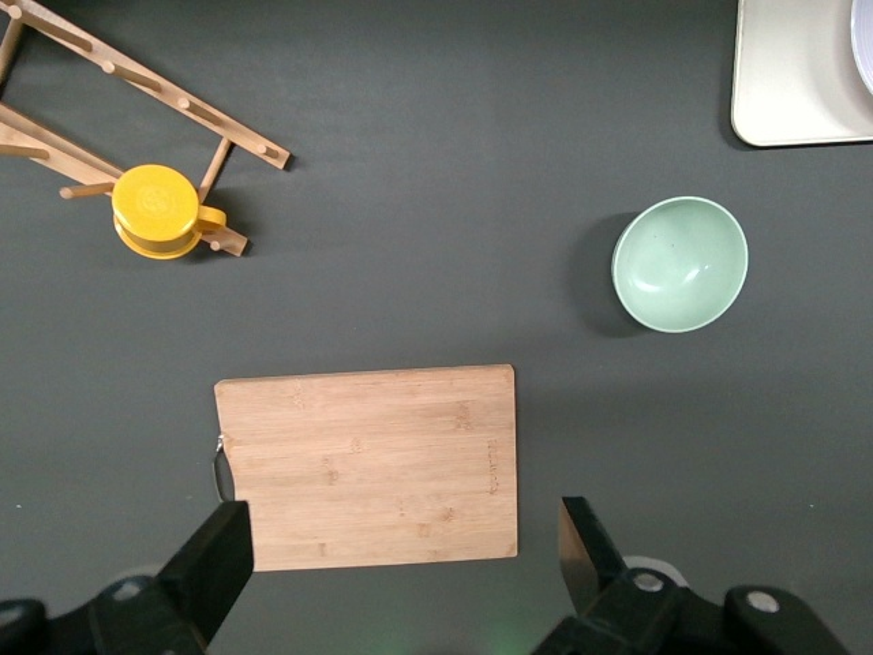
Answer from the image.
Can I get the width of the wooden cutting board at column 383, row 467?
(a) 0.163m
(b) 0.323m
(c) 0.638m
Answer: (b) 0.323m
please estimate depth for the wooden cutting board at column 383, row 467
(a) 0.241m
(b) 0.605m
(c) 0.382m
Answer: (b) 0.605m
